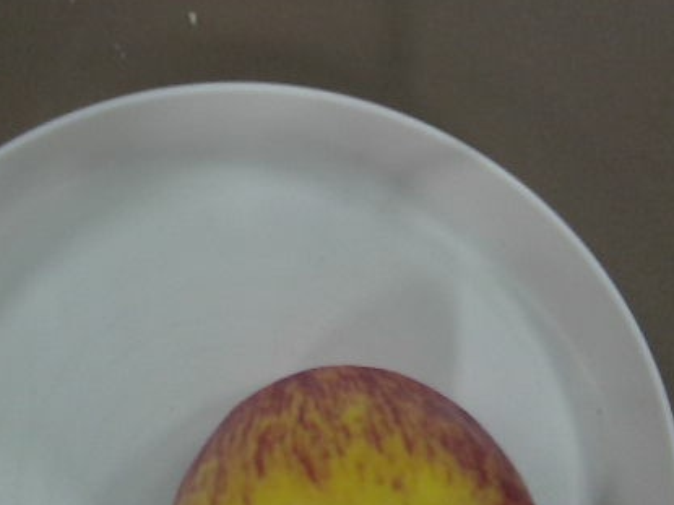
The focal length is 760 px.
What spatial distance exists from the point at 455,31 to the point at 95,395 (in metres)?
0.115

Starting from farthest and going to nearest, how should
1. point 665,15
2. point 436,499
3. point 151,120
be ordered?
point 665,15
point 151,120
point 436,499

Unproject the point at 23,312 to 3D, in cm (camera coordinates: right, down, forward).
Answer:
(-6.9, 1.3, 16.3)

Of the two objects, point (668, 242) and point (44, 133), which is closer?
point (44, 133)

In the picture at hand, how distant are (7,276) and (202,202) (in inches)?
1.77

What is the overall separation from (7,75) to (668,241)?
155mm

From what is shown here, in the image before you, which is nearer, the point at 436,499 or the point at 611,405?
the point at 436,499

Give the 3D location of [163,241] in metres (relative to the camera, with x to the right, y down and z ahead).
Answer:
(-0.038, -0.002, 0.165)

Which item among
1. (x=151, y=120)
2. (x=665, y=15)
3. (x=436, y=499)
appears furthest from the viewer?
(x=665, y=15)

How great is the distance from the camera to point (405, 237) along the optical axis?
16.8cm

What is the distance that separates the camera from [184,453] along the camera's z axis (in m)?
0.170

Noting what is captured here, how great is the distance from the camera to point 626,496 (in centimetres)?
16.8

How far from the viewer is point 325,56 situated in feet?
0.553

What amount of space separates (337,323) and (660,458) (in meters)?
0.072

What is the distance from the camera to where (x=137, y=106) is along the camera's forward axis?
0.148 metres

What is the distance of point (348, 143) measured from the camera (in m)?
0.159

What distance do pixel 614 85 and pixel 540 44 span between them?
0.064ft

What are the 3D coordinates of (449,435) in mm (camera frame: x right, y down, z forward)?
(20, 33, 138)

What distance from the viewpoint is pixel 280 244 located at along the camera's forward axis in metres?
0.167

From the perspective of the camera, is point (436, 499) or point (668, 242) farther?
point (668, 242)

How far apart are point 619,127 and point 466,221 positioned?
0.044m

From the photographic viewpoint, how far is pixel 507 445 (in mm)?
173

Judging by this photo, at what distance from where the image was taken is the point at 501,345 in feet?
0.562
